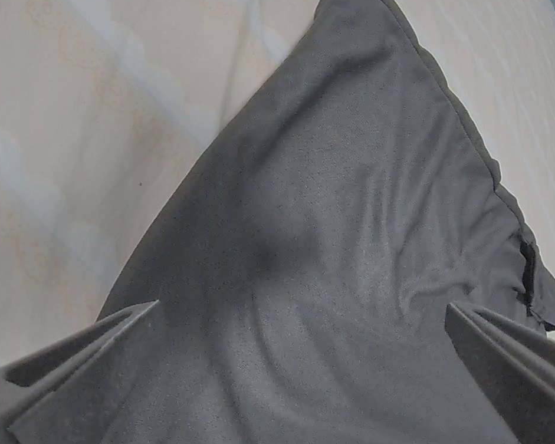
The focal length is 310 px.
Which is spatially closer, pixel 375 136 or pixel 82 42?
pixel 82 42

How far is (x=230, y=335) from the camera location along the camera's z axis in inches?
6.00

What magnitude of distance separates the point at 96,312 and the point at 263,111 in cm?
12.8

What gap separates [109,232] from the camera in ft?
0.421

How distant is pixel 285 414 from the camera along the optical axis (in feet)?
0.555

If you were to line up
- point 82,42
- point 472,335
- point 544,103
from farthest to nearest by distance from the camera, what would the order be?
1. point 544,103
2. point 82,42
3. point 472,335

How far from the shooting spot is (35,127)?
0.110 meters

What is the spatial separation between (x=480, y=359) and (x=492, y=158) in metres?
0.275

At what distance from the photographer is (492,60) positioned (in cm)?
30.4

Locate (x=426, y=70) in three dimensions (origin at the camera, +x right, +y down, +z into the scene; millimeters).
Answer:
(124, -123, 215)

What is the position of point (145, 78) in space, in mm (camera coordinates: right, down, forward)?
(-66, -67, 132)

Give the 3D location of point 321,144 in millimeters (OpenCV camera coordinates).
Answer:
(26, -46, 176)

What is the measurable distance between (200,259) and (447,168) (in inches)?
8.11

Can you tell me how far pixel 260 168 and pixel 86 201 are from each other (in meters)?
0.085

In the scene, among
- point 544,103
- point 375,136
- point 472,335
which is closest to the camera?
point 472,335

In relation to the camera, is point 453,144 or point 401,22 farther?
point 453,144

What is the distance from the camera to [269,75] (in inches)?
6.40

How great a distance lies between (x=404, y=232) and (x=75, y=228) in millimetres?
196

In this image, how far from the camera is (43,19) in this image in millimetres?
105

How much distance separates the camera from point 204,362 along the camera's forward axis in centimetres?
14.6

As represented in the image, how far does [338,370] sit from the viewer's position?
0.184m

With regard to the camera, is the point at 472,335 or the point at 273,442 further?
the point at 273,442

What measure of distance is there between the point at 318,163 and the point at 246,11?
0.101 metres
